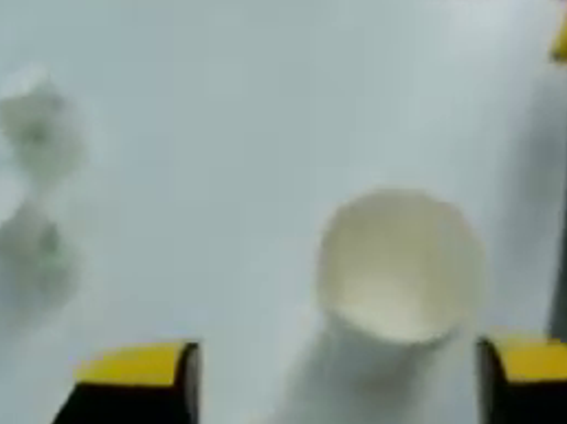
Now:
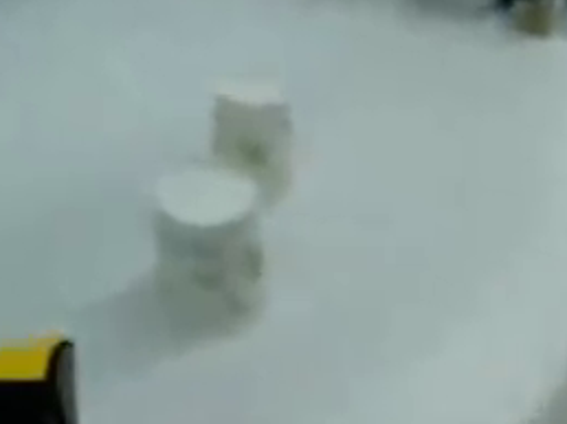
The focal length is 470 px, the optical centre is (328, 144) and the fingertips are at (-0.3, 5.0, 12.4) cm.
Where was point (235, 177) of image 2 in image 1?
[14, 172]
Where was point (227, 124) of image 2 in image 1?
[8, 119]
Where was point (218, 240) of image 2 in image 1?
[12, 237]
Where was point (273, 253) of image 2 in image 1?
[71, 230]
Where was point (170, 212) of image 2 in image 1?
out of view
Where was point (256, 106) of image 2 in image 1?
[25, 94]
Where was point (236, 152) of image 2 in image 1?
[24, 141]
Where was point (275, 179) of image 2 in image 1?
[62, 155]
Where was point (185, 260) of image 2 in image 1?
out of view
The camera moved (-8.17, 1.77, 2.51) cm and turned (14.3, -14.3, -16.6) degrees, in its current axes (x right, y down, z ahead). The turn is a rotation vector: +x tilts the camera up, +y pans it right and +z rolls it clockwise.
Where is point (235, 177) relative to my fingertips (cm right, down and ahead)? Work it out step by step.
Same point in image 1: (14, 172)
Lens distortion: too large to triangulate
Depth by eye ≈ 23.5 cm
Right of the camera = (x − centre x) × depth / focal length = (235 − 328) × 23.5 / 470 = -4.7 cm
Down from the camera = (y − centre y) × depth / focal length = (177 − 144) × 23.5 / 470 = 1.6 cm
From the fingertips = (right, down, depth) − fingertips = (-4.7, 1.6, 23.5) − (-0.3, 5.0, 12.4) = (-4.4, -3.4, 11.1) cm
Is that point where the fingertips would close? no
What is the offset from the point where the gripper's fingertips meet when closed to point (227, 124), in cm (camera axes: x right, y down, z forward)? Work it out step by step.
Same point in image 1: (8, 119)
Lens distortion: too large to triangulate
Depth by eye ≈ 30.5 cm
Right of the camera = (x − centre x) × depth / focal length = (227 − 328) × 30.5 / 470 = -6.6 cm
Down from the camera = (y − centre y) × depth / focal length = (124 − 144) × 30.5 / 470 = -1.3 cm
From the fingertips = (right, down, depth) − fingertips = (-6.6, -1.3, 30.5) − (-0.3, 5.0, 12.4) = (-6.3, -6.3, 18.1) cm
Is that point where the fingertips would close? no
